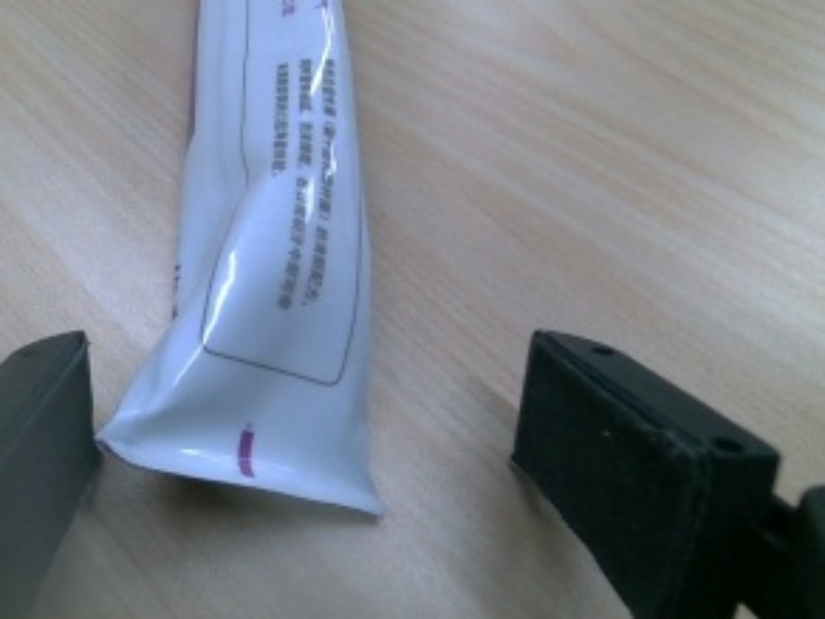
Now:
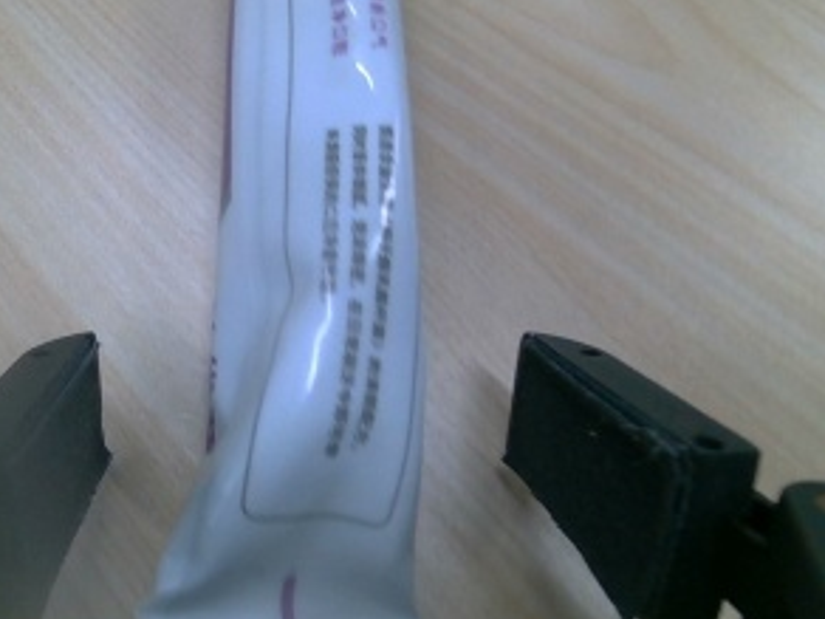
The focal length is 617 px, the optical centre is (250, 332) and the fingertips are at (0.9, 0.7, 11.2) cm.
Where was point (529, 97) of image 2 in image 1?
[456, 80]
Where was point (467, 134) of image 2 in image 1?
[404, 107]
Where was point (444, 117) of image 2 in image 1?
[383, 93]
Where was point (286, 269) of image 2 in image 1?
[242, 166]
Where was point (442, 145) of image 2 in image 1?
[382, 114]
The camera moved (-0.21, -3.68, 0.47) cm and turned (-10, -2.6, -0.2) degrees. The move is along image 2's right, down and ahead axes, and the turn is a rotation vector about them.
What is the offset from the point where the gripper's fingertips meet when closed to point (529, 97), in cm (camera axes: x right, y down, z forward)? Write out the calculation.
Match in image 1: (456, 80)
Lens distortion: small
Corrected for the turn = (456, 80) rotated by (10, 2.6, 0.2) degrees = (510, -62)
Shift in y = -62 - 97 = -159 px
Pixels from centre = -62 - 332 = -394 px
Depth = (focal length * move down - pixels from centre * move ahead) / shift = (617 * (-3.68) - (-394) * 0.47) / (-159) = (-2270.56 - (-185.18)) / (-159) = -2085.38 / (-159) = 13.1 cm
Right of the camera = (x - centre x) * depth / focal length = (529 - 250) * 13.1 / 617 = 5.9 cm
Down from the camera = (y - centre y) * depth / focal length = (97 - 332) * 13.1 / 617 = -5.0 cm
Offset = (right, down, depth) - fingertips = (5.9, -5.0, 13.1) - (0.9, 0.7, 11.2) = (5.0, -5.7, 1.9) cm
Between the fingers? no
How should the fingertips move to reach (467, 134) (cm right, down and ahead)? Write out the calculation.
Match in image 1: (404, 107)
Lens distortion: small
Corrected for the turn = (404, 107) rotated by (10, 2.6, 0.2) degrees = (450, -28)
Shift in y = -28 - 134 = -162 px
Pixels from centre = -28 - 332 = -360 px
Depth = (focal length * move down - pixels from centre * move ahead) / shift = (617 * (-3.68) - (-360) * 0.47) / (-162) = (-2270.56 - (-169.2)) / (-162) = -2101.36 / (-162) = 13.0 cm
Right of the camera = (x - centre x) * depth / focal length = (467 - 250) * 13.0 / 617 = 4.6 cm
Down from the camera = (y - centre y) * depth / focal length = (134 - 332) * 13.0 / 617 = -4.2 cm
Offset = (right, down, depth) - fingertips = (4.6, -4.2, 13.0) - (0.9, 0.7, 11.2) = (3.7, -4.9, 1.8) cm
Between the fingers? no
